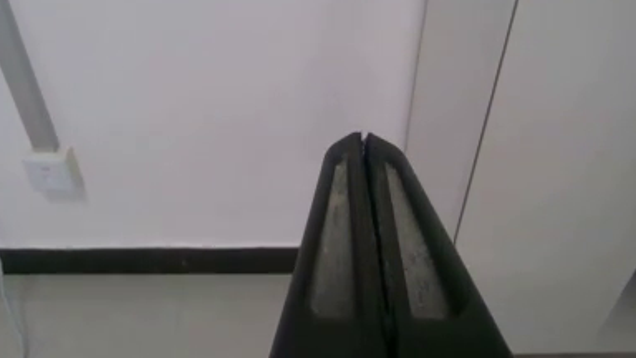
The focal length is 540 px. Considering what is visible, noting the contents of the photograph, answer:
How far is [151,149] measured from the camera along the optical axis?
717 mm

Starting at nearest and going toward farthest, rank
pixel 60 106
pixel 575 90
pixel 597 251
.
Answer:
pixel 575 90
pixel 597 251
pixel 60 106

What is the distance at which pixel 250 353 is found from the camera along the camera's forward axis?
30.74 inches

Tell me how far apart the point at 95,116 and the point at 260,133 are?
210 mm

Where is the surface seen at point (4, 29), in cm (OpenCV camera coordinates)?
(-35.1, -16.8, 59.4)

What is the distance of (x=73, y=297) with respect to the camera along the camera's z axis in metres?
0.831

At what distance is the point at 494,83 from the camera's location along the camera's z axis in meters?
0.396

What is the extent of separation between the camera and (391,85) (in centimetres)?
66.3

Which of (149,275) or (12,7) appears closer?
(12,7)

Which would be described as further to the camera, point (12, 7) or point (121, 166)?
point (121, 166)

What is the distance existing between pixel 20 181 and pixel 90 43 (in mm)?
253

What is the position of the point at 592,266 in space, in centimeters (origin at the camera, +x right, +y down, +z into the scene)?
(28.4, 9.0, 55.4)

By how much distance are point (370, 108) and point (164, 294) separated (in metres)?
0.435

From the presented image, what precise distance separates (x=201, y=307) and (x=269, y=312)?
0.105 metres

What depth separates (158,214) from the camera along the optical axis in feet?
2.600

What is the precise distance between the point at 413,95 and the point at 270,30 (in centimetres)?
18.8

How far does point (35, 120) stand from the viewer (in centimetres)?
66.7

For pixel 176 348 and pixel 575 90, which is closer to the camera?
pixel 575 90

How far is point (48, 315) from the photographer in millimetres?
809

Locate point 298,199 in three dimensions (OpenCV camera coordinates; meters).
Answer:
(-0.028, 0.029, 0.779)

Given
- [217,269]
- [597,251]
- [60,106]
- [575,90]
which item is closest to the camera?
[575,90]

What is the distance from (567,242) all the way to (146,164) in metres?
0.528

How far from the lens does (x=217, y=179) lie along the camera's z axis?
75.4cm
